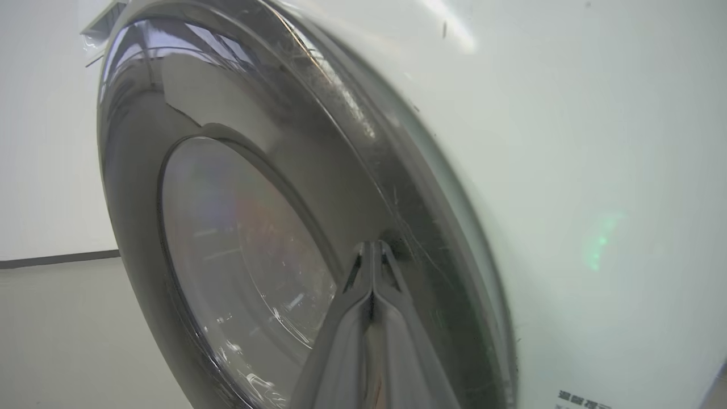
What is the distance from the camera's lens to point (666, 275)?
92 mm

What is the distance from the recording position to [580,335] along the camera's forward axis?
0.371 ft

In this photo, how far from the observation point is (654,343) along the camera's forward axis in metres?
0.099

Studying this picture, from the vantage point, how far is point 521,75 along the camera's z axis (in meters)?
0.101

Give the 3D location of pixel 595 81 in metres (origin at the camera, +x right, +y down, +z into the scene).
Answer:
(0.078, -0.040, 0.090)

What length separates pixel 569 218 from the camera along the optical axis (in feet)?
0.344

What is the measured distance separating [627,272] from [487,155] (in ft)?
0.217

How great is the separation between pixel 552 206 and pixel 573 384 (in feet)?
0.274

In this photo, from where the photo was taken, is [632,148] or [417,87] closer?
[632,148]

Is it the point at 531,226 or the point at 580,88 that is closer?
the point at 580,88

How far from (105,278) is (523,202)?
5.466 ft

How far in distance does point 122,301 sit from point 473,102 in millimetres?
1421

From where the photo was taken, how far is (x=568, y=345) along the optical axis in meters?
0.117

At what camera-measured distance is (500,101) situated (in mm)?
107

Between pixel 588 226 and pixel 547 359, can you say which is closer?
pixel 588 226

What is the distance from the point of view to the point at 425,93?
0.121m

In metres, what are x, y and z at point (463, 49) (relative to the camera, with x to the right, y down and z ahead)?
(0.040, -0.060, 0.109)

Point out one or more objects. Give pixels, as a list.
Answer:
- dark skirting strip (57, 259)
- plain white wall (46, 142)
